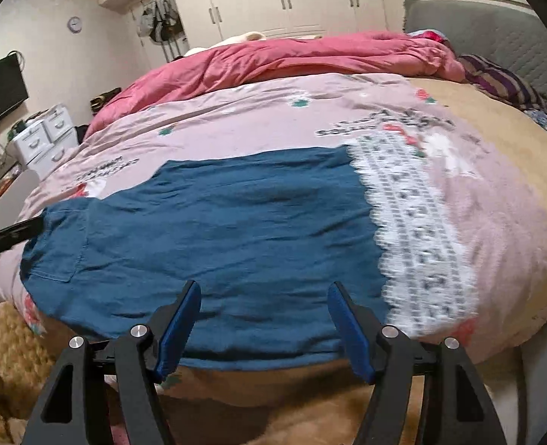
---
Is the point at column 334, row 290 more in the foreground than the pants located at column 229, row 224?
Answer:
Yes.
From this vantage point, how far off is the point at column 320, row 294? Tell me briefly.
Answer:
About 5.8 in.
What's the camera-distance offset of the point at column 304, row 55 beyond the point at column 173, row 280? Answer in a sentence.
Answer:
I'd say 21.0 in.
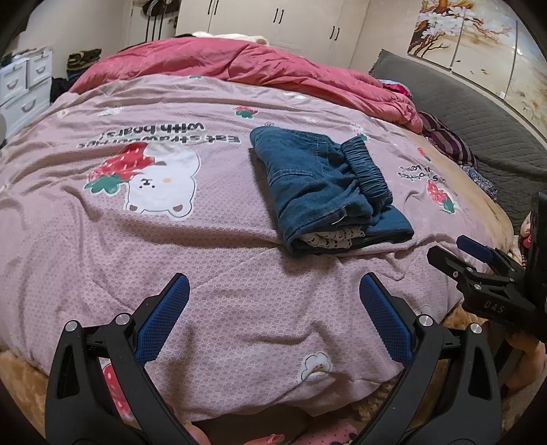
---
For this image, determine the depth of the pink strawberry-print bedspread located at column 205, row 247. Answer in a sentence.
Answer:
I'd estimate 6.6 in.
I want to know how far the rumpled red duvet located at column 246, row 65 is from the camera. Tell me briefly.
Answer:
Approximately 26.3 in.
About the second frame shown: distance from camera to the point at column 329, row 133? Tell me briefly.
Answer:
Approximately 17.1 in.
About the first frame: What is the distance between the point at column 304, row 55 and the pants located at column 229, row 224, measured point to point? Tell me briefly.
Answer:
About 32.5 in apart.
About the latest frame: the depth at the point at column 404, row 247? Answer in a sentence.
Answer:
I'd estimate 8.2 in.
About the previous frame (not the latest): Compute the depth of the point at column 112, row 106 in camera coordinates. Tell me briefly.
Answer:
31.0 in or so.
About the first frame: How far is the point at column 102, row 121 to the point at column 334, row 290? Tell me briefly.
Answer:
Somewhere around 45.9 in.
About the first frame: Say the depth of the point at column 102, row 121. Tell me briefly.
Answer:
About 30.5 in.
